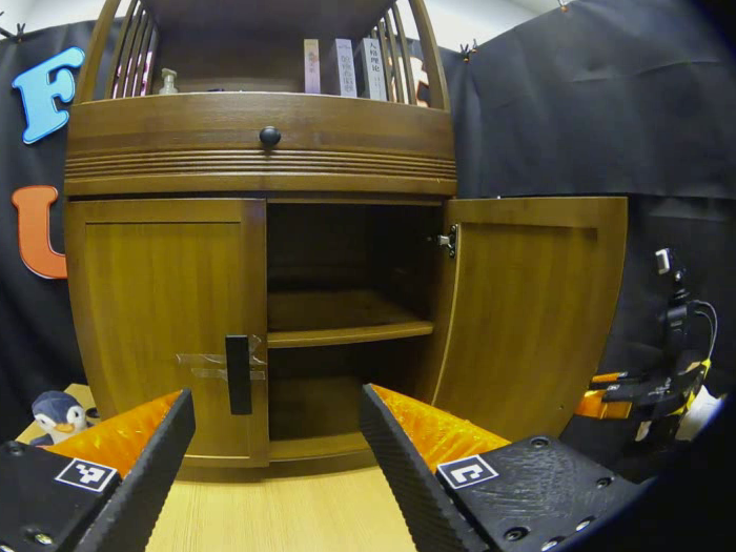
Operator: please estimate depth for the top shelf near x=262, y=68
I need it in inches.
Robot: 25.3 inches
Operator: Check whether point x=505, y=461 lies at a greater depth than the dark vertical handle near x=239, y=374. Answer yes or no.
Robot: no
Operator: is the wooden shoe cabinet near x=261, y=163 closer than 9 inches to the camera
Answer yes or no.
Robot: no
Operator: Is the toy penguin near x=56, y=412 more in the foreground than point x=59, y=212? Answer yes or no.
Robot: yes
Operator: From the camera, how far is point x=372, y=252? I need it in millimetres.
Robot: 798 millimetres
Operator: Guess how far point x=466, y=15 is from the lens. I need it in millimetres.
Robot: 1069 millimetres
